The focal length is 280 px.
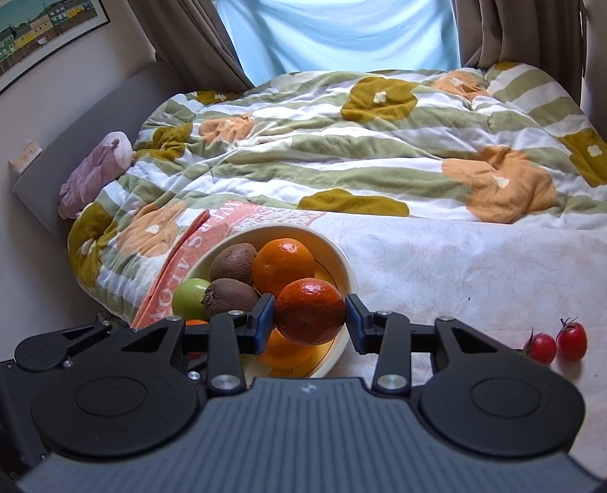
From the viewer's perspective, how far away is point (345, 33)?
112.4 cm

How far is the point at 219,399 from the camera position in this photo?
0.05m

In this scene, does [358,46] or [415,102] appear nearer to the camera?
[415,102]

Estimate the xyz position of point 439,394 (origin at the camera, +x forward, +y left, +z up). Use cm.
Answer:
(4.9, -2.9, -3.5)

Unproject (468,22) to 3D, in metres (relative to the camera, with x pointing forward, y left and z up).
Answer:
(0.730, -0.628, 0.822)

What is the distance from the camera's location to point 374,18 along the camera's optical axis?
1023mm

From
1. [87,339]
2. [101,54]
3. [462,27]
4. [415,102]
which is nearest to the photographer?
[87,339]

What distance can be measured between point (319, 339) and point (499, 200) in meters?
0.54

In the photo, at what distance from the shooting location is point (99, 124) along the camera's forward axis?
0.96m

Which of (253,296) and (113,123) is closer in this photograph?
(253,296)

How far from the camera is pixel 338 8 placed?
1.03 meters

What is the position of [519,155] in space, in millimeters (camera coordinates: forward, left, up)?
(530, -520, 190)

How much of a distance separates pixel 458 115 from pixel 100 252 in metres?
1.17

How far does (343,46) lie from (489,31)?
2.414 ft

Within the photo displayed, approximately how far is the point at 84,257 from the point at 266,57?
1330 mm

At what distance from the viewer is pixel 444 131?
633 millimetres

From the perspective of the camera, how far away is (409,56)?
111.2 cm

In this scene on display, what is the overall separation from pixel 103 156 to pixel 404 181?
1.04 meters

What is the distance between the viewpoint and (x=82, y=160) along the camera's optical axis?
0.90 m

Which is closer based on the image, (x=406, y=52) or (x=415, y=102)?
(x=415, y=102)

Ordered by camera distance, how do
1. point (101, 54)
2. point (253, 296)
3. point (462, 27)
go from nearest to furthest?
point (253, 296), point (462, 27), point (101, 54)

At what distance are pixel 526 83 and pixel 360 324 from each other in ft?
3.44

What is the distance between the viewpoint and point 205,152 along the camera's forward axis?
968 millimetres
